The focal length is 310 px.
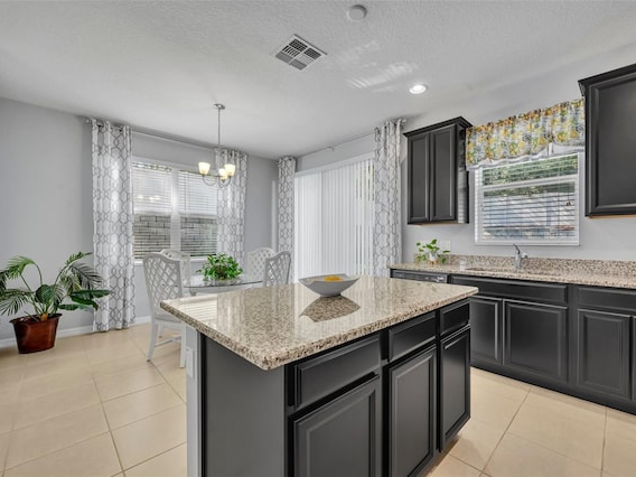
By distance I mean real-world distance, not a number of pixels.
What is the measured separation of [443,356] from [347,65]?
2511mm

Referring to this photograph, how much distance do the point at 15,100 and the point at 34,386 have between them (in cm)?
321

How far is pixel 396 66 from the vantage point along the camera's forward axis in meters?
2.81

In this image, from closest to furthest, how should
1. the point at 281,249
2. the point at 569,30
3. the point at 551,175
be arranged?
the point at 569,30, the point at 551,175, the point at 281,249

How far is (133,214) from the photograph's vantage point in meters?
4.52

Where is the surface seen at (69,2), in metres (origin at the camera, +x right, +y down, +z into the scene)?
(-1.66, -1.58, 2.19)

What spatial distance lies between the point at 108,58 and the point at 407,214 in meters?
3.37

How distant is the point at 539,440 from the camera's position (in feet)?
6.06

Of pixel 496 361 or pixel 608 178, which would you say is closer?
pixel 608 178

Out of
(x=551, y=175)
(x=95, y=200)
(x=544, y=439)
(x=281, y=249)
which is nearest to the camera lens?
(x=544, y=439)

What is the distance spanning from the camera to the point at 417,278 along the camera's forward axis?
3.22 meters

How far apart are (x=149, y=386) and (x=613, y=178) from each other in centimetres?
404

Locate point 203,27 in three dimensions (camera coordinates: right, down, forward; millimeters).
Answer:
(-845, -1565, 2365)

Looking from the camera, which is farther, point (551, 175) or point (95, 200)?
point (95, 200)

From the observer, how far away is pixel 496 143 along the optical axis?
10.1ft

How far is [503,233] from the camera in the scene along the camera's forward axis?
315cm

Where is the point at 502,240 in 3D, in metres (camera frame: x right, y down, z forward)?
(1.92, 0.02, 3.15)

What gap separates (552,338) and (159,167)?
208 inches

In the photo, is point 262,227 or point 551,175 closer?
point 551,175

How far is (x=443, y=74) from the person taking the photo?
2.93 meters

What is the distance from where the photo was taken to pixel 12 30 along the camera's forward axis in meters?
2.49

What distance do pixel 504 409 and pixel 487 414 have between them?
0.17 metres

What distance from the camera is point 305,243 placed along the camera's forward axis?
5789mm
